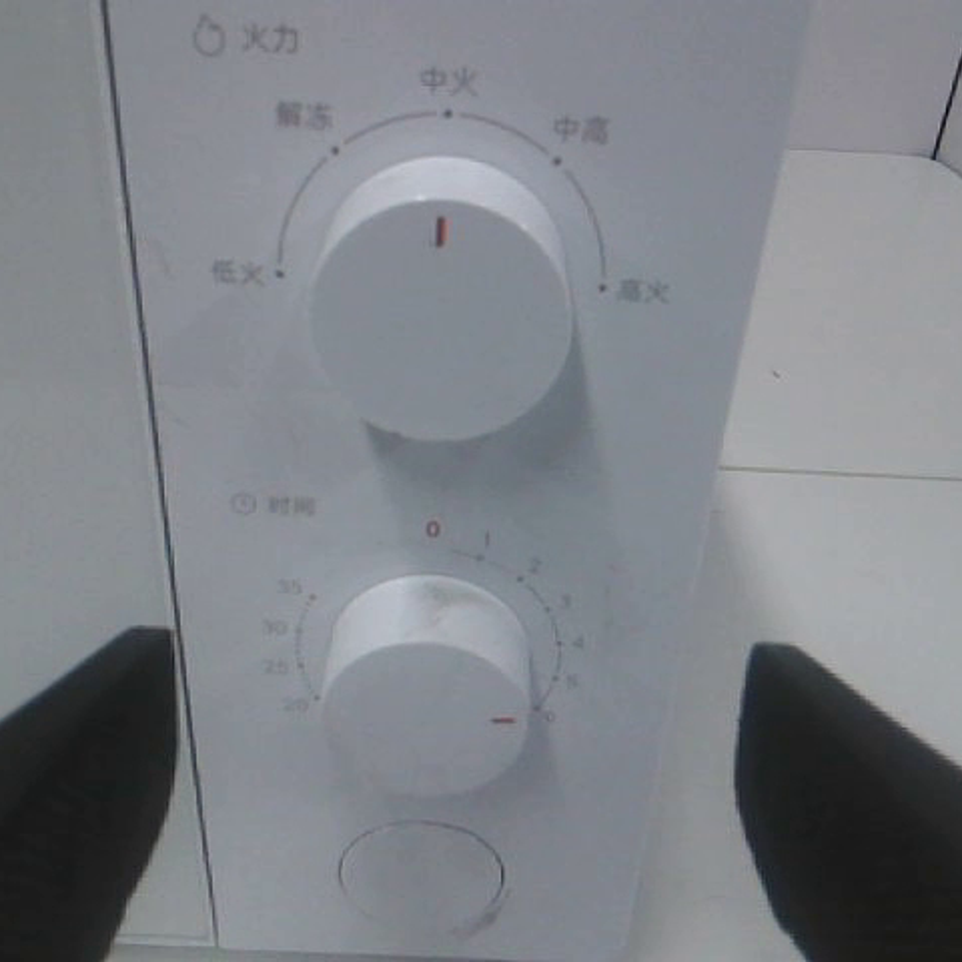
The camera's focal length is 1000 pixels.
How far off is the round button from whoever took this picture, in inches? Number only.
8.4
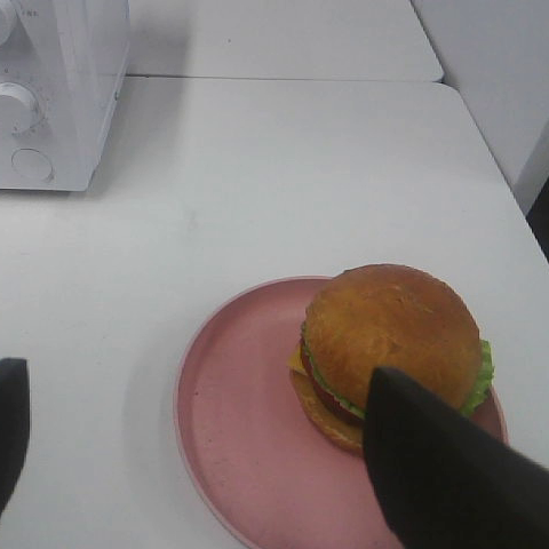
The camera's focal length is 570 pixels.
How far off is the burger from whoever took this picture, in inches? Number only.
12.1
